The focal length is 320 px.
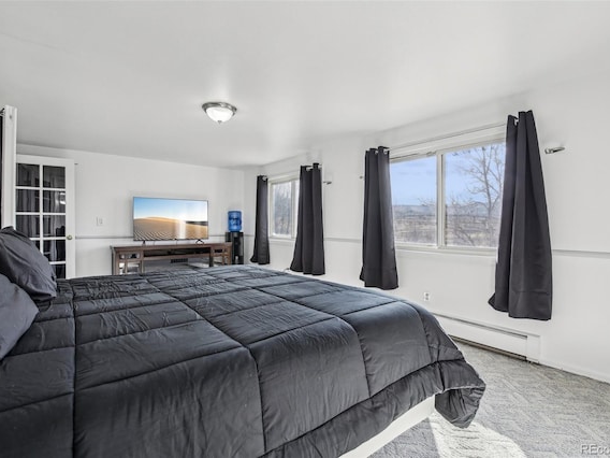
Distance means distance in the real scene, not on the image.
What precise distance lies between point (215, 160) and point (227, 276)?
347 cm

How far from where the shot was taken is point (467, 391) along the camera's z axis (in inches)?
67.6

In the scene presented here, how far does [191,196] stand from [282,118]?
3.10 m

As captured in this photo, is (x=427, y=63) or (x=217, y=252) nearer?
(x=427, y=63)

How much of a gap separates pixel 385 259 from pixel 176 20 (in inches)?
113

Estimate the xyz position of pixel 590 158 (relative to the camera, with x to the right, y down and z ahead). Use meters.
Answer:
(2.13, -0.53, 2.40)

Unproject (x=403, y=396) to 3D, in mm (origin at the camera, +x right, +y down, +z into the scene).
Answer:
(461, 783, 1506)

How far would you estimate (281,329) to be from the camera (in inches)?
54.0

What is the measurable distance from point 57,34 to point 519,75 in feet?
10.1

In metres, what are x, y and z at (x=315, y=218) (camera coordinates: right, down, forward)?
(0.15, -0.15, 4.59)

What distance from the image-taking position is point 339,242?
4405 millimetres

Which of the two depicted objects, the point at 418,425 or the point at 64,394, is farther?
the point at 418,425

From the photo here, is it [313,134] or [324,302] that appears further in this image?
[313,134]

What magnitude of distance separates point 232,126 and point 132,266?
9.45ft

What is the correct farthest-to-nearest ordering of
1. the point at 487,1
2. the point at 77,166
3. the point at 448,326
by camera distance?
1. the point at 77,166
2. the point at 448,326
3. the point at 487,1

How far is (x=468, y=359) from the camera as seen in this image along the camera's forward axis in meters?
2.70

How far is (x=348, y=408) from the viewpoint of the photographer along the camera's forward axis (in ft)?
4.38

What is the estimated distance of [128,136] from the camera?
4.03 metres

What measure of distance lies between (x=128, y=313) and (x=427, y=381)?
1.51 m

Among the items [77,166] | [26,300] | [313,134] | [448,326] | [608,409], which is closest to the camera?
[26,300]

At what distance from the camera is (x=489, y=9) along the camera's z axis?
5.45 ft

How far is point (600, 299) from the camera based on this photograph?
2.36 m

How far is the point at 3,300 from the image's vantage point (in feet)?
3.80
